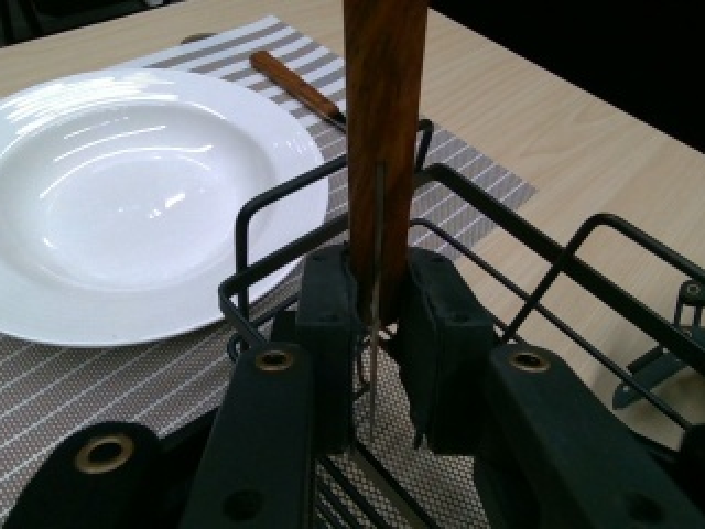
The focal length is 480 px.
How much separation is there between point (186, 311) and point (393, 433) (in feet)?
0.359

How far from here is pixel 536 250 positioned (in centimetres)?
13.4

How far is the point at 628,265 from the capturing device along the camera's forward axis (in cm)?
31.6

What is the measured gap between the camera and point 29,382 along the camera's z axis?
20.9 cm

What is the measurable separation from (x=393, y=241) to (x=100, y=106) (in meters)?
0.278

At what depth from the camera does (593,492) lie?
5.0 centimetres

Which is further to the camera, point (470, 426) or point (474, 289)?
point (474, 289)

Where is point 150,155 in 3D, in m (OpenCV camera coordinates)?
(-0.128, -0.069, 0.297)

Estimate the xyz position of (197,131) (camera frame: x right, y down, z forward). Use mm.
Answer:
(-101, -86, 305)

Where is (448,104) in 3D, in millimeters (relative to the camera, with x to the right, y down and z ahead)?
(80, -134, 403)

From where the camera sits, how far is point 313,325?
0.246 ft

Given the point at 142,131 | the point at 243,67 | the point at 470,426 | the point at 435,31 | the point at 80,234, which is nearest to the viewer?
the point at 470,426

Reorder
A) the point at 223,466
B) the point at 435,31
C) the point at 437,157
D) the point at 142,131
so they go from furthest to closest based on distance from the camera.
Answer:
the point at 435,31 → the point at 437,157 → the point at 142,131 → the point at 223,466

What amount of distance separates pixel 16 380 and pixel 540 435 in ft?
0.768

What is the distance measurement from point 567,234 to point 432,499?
0.202 metres

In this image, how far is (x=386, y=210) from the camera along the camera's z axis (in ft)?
0.274

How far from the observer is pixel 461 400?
80 mm

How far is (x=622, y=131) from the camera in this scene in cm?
41.8

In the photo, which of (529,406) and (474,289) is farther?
(474,289)

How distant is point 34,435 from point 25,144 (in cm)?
16.6

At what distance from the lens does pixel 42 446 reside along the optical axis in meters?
0.194

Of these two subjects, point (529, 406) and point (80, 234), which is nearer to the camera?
point (529, 406)

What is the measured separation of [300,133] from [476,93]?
0.202 m
